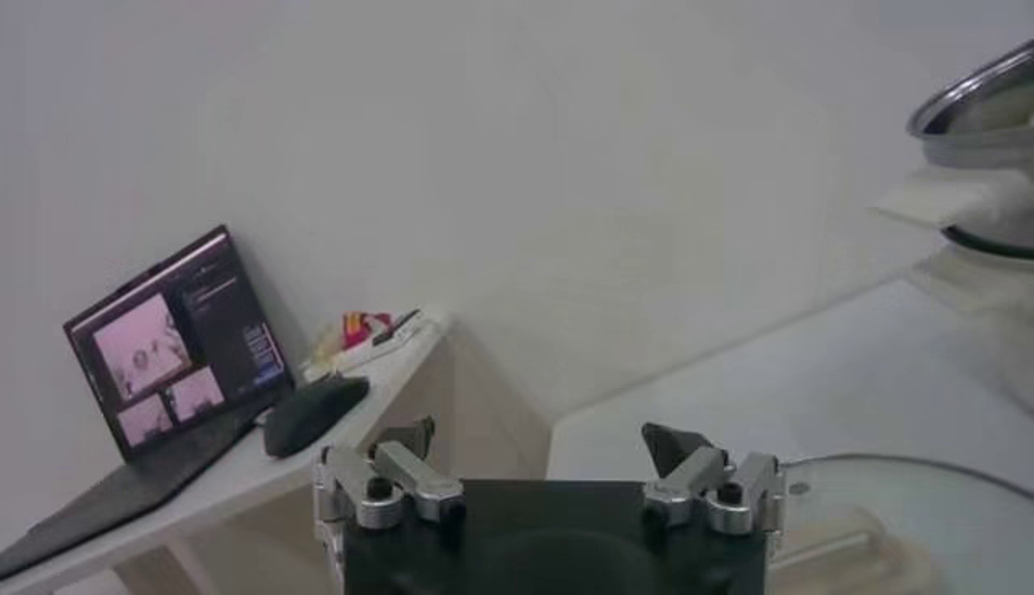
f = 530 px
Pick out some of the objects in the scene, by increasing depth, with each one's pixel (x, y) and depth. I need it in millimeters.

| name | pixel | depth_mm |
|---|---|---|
| beige plastic object | [849, 550] | 297 |
| silver metal pot | [981, 120] | 375 |
| black computer mouse | [299, 419] | 456 |
| black laptop | [180, 362] | 782 |

